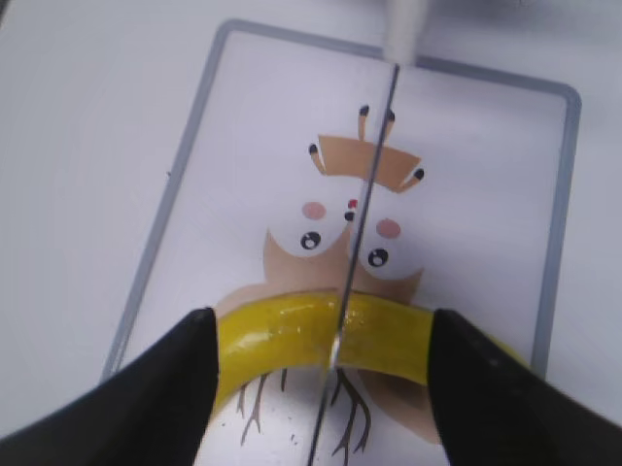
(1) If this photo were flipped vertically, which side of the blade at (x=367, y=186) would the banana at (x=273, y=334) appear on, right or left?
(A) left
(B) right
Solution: (A)
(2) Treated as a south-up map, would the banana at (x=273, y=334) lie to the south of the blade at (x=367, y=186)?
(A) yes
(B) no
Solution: (B)
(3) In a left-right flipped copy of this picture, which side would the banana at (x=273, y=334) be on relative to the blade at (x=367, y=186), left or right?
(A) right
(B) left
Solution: (A)
